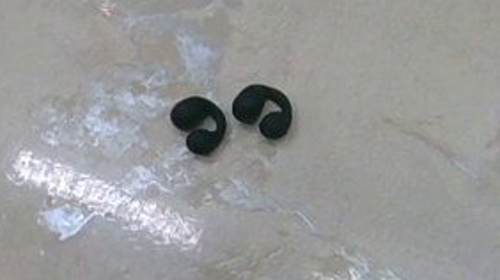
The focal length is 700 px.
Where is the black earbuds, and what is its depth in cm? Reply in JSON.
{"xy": [226, 117], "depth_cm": 31.9}
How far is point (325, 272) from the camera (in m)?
0.291
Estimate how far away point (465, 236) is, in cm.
28.0
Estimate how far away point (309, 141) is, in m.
0.307
